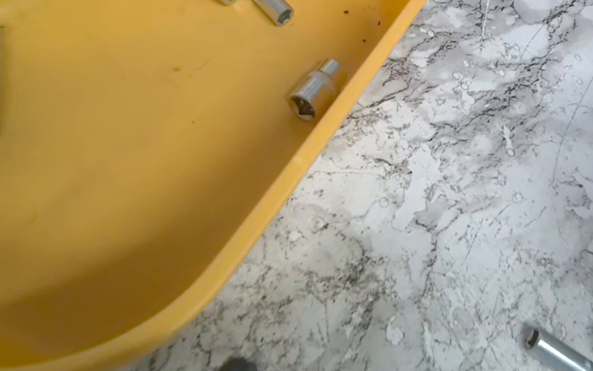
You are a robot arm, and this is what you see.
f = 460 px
I'd like the distance from the camera to the spot at 413,363. Give it in centimetres. Just the number.
18.7
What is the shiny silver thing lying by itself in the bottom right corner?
It looks like a metal socket for a wrench, partly out of view.
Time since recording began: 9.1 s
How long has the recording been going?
9.1 s
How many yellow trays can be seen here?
One.
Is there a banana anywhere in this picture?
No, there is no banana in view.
